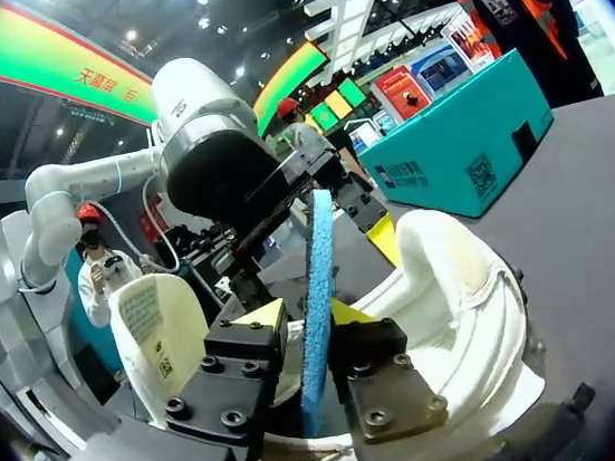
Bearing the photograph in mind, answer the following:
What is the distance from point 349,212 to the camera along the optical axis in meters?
0.154

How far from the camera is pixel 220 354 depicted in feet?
0.237

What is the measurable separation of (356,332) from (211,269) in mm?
2262

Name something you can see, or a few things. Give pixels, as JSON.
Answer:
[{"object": "insole", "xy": [316, 248]}]

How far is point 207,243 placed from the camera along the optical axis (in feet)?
7.207

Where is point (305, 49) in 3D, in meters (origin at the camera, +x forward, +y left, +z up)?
(5.860, 0.059, 5.652)

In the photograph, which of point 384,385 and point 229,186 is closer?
point 384,385

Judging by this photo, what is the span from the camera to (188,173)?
0.126 m

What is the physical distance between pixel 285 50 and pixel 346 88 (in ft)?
7.851

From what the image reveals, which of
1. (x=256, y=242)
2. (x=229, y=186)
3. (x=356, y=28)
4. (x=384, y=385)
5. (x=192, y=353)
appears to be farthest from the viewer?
(x=356, y=28)

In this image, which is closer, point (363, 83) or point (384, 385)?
point (384, 385)

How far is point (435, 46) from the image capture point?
5.092 metres

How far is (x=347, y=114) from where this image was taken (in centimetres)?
689.1

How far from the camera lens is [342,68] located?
266.91 inches

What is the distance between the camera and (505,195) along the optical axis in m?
0.219

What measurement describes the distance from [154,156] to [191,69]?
0.430m

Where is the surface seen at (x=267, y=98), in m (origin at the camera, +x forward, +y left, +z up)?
(6.584, 1.273, 4.142)

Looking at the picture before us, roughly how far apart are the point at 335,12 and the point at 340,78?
7.893 ft
